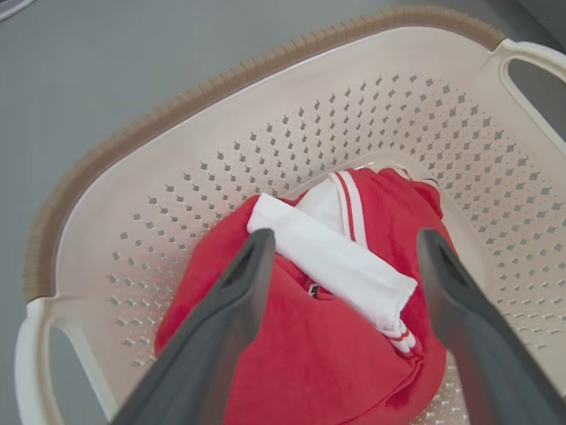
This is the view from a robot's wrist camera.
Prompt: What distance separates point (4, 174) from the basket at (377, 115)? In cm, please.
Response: 30

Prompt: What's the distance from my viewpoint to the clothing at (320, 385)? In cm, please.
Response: 18

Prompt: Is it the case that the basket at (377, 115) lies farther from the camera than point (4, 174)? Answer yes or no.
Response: No

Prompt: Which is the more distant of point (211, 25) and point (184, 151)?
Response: point (211, 25)

